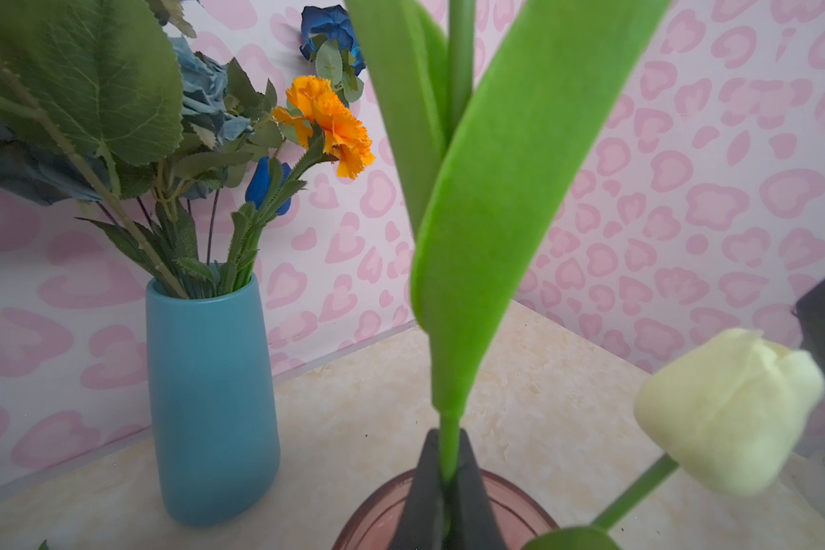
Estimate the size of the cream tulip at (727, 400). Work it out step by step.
Actual size ≈ 3.9 cm
Edge pixels: (686, 471), (763, 339)
Apparent size = √((763 - 686)² + (471 - 339)²) = 153 px
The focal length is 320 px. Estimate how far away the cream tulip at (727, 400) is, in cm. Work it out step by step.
Depth = focal length × actual size / apparent size = 320 × 3.9 / 153 = 8.2 cm
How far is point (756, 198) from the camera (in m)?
0.54
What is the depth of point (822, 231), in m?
0.49
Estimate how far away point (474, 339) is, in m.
0.06
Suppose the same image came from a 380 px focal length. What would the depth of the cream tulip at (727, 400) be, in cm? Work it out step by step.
Depth = focal length × actual size / apparent size = 380 × 3.9 / 153 = 9.7 cm
